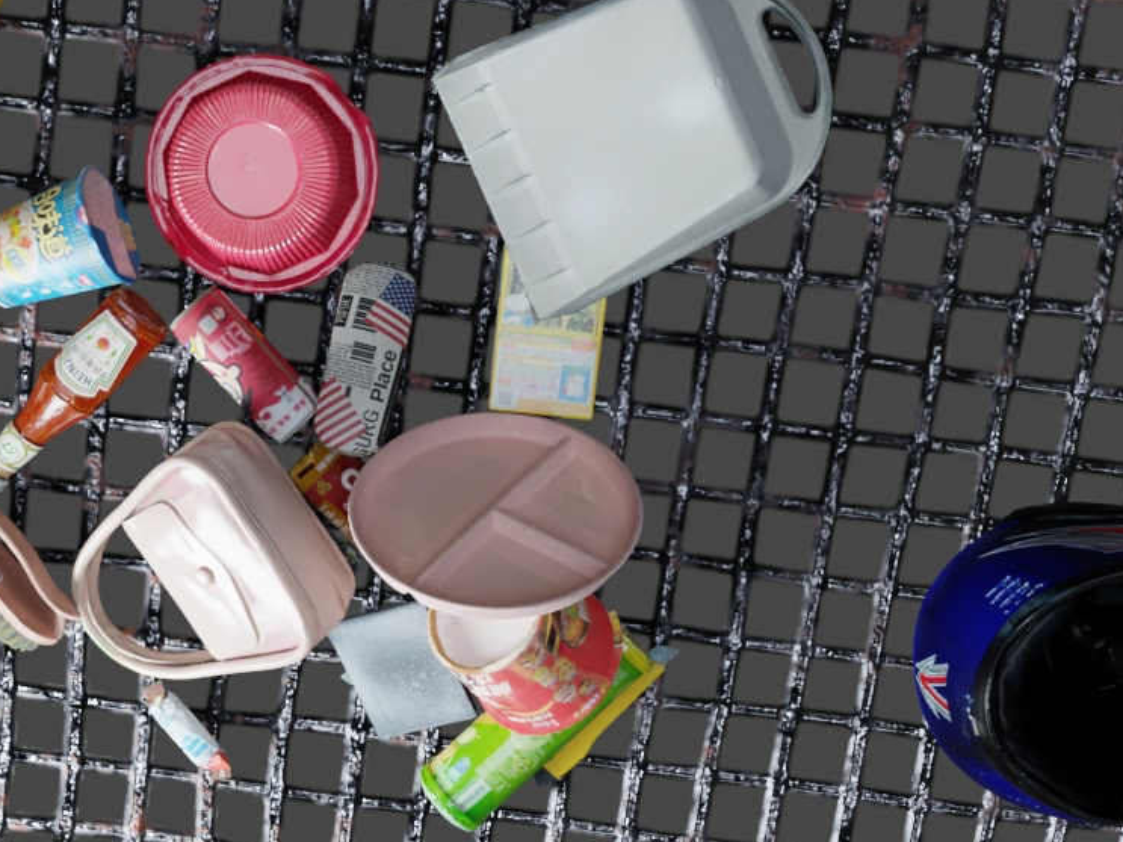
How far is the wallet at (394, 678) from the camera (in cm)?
118.1
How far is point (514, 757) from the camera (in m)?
1.145
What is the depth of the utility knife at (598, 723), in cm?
120.7
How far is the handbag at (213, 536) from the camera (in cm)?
115.4
